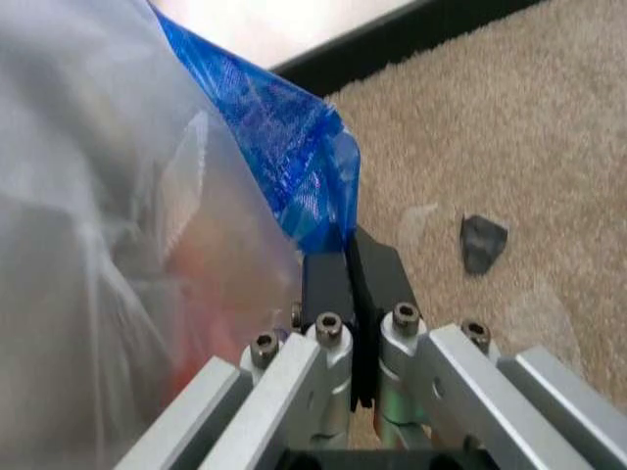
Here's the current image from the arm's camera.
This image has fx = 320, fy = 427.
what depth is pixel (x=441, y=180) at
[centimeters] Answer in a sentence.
I'd say 30.2 cm.
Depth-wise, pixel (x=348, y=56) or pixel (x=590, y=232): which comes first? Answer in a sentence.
I'd say pixel (x=590, y=232).
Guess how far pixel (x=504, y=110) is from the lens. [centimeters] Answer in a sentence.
Its depth is about 31.4 cm.
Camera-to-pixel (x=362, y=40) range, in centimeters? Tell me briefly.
Maybe 36.0 cm.
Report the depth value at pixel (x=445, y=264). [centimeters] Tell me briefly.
Around 26.7 cm.
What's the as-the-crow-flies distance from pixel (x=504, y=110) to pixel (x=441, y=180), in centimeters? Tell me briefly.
roughly 8.8 cm
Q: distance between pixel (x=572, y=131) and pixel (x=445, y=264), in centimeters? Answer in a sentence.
My estimate is 15.3 cm.
